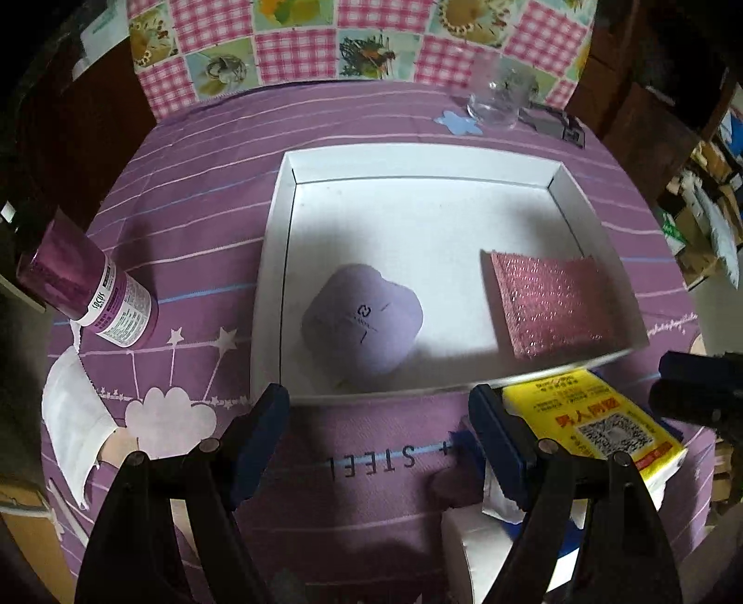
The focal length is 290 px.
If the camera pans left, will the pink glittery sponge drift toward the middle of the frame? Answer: no
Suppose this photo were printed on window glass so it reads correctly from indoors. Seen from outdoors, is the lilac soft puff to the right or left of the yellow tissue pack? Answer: right
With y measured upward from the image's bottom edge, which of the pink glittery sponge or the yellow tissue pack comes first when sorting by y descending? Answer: the pink glittery sponge
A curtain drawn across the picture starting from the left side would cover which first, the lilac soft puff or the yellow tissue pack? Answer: the lilac soft puff
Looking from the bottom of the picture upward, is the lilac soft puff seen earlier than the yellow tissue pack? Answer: no
